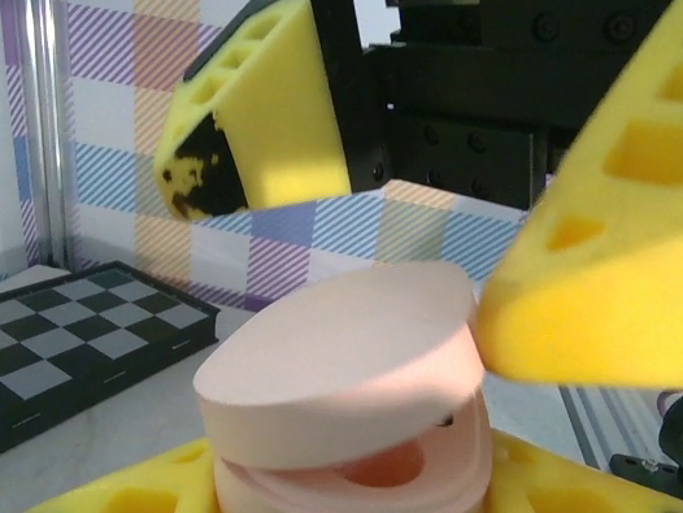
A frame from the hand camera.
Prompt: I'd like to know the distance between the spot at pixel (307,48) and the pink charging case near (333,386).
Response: 104 millimeters

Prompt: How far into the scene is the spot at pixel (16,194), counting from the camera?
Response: 696 millimeters

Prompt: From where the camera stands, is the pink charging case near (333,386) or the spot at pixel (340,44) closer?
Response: The pink charging case near (333,386)

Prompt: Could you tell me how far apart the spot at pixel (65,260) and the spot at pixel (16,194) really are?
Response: 120 millimeters

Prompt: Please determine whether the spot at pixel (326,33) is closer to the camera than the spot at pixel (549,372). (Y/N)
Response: N

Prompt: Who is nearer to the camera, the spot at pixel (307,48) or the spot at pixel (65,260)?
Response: The spot at pixel (307,48)

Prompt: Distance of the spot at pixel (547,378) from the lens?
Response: 62 millimeters

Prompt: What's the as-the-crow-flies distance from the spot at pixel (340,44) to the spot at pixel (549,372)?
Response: 110 millimeters

